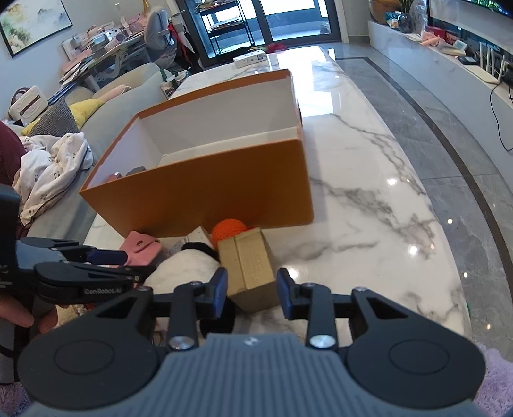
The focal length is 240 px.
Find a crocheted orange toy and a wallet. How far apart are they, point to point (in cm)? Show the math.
Crocheted orange toy: at (228, 227), depth ~ 26.3 cm
Wallet: at (141, 248), depth ~ 28.5 cm
Difference across the image ~ 12.1 cm
Depth difference = 28.5 - 26.3 = 2.2 cm
Distance = sqrt(difference across the image**2 + depth difference**2) = sqrt(12.1**2 + 2.2**2) = 12.3 cm
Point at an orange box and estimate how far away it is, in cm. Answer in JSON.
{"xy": [225, 167], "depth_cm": 22.5}
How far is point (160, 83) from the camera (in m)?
1.356
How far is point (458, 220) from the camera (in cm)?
61.2
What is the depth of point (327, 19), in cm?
200.8
